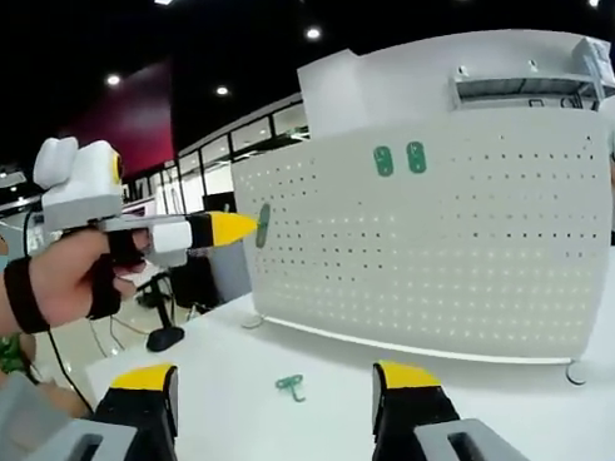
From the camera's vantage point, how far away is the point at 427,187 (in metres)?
0.345

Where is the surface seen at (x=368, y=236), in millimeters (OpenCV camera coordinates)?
(98, 8, 414)

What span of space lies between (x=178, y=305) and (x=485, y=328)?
3044mm

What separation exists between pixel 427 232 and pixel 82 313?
41.6 centimetres

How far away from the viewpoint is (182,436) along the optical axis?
24.4 cm

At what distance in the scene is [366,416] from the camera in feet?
0.909

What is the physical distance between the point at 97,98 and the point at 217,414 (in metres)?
0.973

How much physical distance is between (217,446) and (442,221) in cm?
42.5

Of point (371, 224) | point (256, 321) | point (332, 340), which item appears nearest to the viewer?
point (371, 224)

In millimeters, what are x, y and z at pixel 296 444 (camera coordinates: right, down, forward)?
(-5, 257, 243)

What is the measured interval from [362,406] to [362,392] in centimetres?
2.9

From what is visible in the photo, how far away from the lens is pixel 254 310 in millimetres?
667

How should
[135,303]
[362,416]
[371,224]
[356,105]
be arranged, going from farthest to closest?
[135,303]
[356,105]
[371,224]
[362,416]

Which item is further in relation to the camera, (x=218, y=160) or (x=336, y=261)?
(x=218, y=160)

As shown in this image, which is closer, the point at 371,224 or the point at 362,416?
the point at 362,416

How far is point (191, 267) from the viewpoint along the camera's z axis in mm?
2514

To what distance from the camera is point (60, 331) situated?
1997 millimetres

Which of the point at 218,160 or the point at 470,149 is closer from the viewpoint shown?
the point at 470,149

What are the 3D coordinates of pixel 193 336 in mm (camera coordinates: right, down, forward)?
(-261, 247, 540)

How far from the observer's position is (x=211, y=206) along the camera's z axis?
2.896m

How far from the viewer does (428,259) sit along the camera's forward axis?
36.3 centimetres

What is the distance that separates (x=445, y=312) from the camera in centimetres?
35.9

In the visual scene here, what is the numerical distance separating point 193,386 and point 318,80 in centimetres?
306.7
